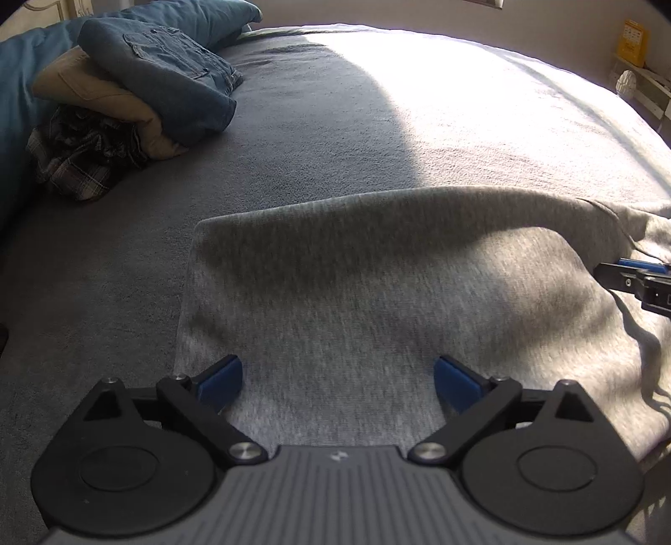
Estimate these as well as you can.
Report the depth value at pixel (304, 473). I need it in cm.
Estimated at 5.1cm.
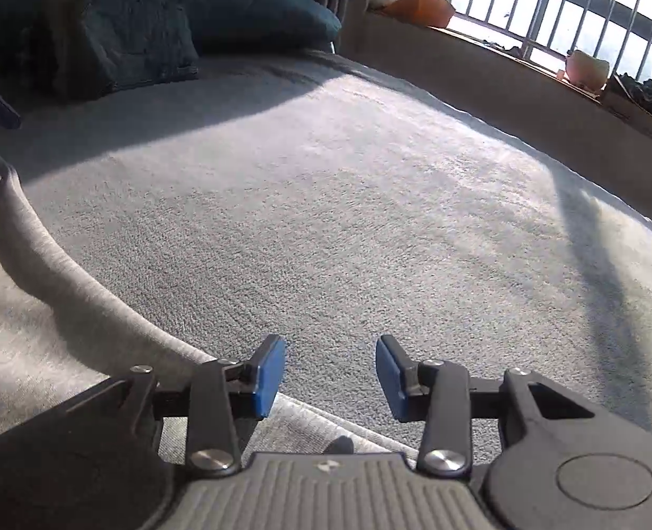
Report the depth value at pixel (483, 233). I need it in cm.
Estimated at 35.8cm.
